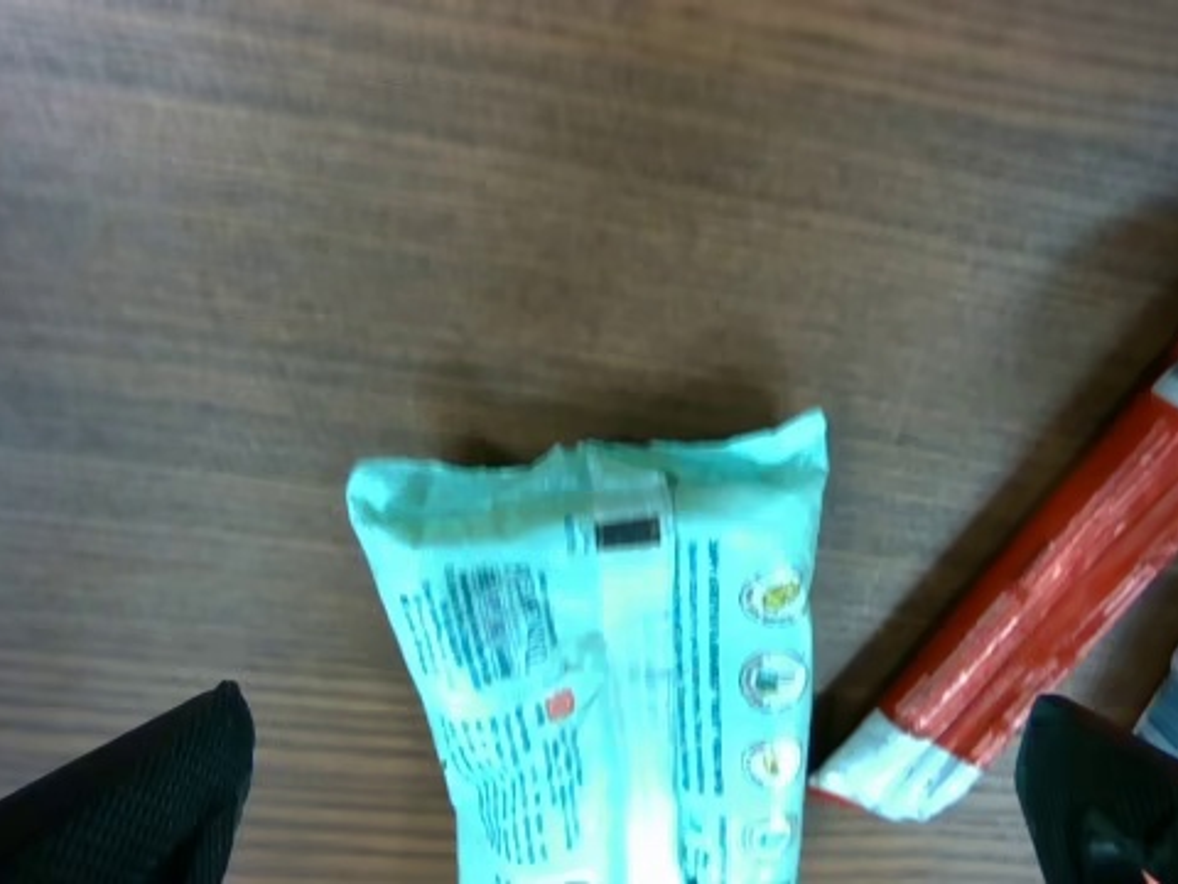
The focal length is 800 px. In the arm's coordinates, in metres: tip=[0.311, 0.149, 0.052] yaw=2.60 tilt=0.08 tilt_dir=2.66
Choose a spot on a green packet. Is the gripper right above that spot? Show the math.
Green packet: pixel (597, 573)
Spot straight below the gripper: (618, 575)
Error right in the picture ≈ -0.004 m
Error up in the picture ≈ 0.000 m
Picture right, in the arm's axes = (cos(yaw), sin(yaw)) = (cos(2.60), sin(2.60)) = (-0.857, 0.516)
Picture up, in the arm's axes = (-sin(yaw), cos(yaw)) = (-0.516, -0.857)
Move = error right × picture right + error up × picture up = -0.004 × (-0.857, 0.516) + 0.000 × (-0.516, -0.857) = (0.003, -0.002) m
New position = tip + move = (0.311, 0.149) + (0.003, -0.002) = (0.314, 0.147) m
Length of the move = √(0.003² + (-0.002)²) = 0.004 m
Lined up (within 0.02 m)? 0.004 < 0.02, so yes
